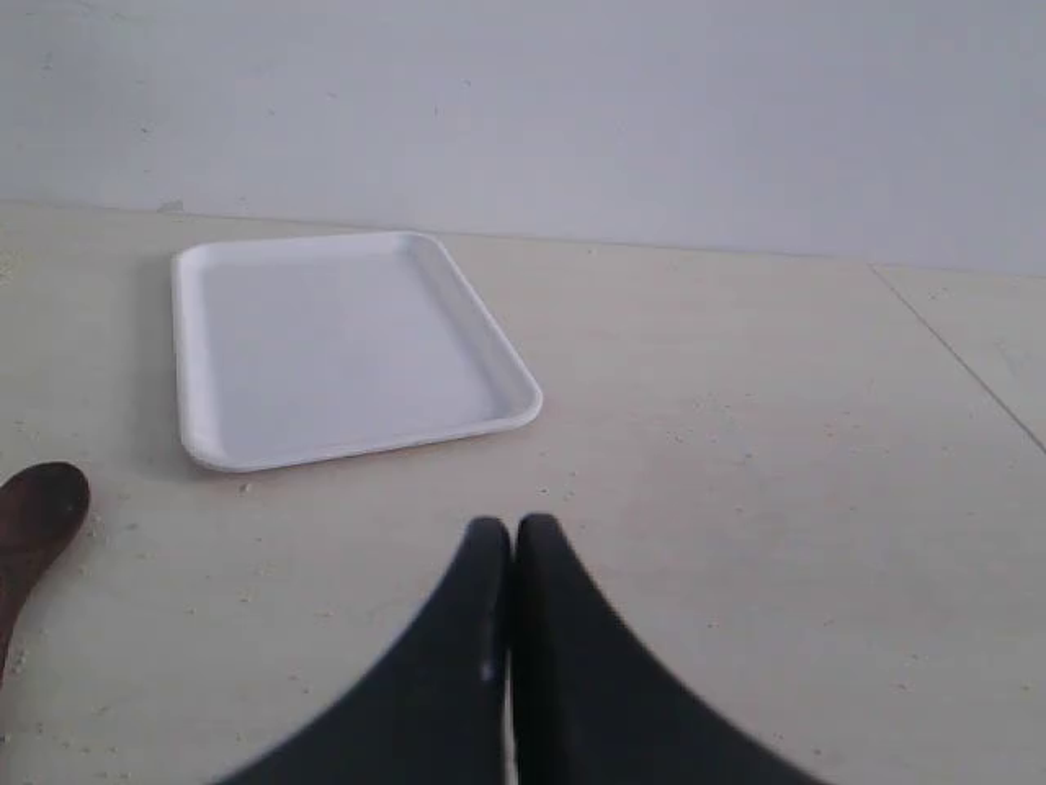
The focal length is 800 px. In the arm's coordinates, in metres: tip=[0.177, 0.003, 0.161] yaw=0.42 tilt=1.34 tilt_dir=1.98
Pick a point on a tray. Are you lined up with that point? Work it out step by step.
Tray: at (334, 347)
Where the gripper would land if lowered vertically: below the image
Gap right in the image ≈ -0.101 m
Gap up in the image ≈ 0.350 m
Image right, in the arm's axes = (cos(yaw), sin(yaw)) = (cos(0.42), sin(0.42)) = (0.913, 0.408)
Image up, in the arm's axes = (-sin(yaw), cos(yaw)) = (-0.408, 0.913)
Move = gap right · image right + gap up · image up = -0.101 · (0.913, 0.408) + 0.350 · (-0.408, 0.913) = (-0.235, 0.278) m
New position = tip + move = (0.177, 0.003) + (-0.235, 0.278) = (-0.058, 0.281) m
Length of the move = √((-0.235)² + 0.278²) = 0.364 m
Lined up (within 0.02 m)? 0.364 ≥ 0.02, so no
